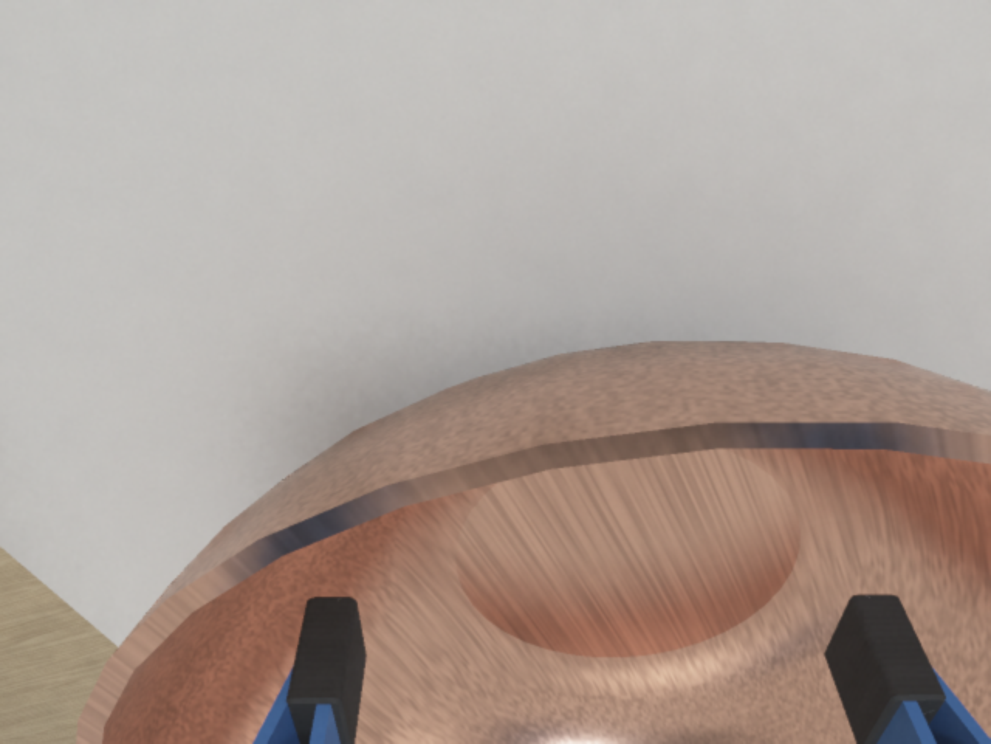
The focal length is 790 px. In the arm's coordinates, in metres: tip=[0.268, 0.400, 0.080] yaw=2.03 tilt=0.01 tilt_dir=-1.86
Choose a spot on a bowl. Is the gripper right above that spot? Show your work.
Bowl: at (593, 555)
Where the gripper would land: (584, 500)
Gap right in the picture ≈ 0.003 m
Gap up in the picture ≈ -0.016 m
Picture right, in the arm's axes = (cos(yaw), sin(yaw)) = (cos(2.03), sin(2.03)) = (-0.443, 0.896)
Picture up, in the arm's axes = (-sin(yaw), cos(yaw)) = (-0.896, -0.443)
Move = gap right × picture right + gap up × picture up = 0.003 × (-0.443, 0.896) + (-0.016) × (-0.896, -0.443) = (0.013, 0.010) m
Target = tip + move = (0.268, 0.400) + (0.013, 0.010) = (0.281, 0.410) m
Length of the move = √(0.013² + 0.010²) = 0.016 m
Lined up (within 0.02 m)? 0.016 < 0.02, so yes
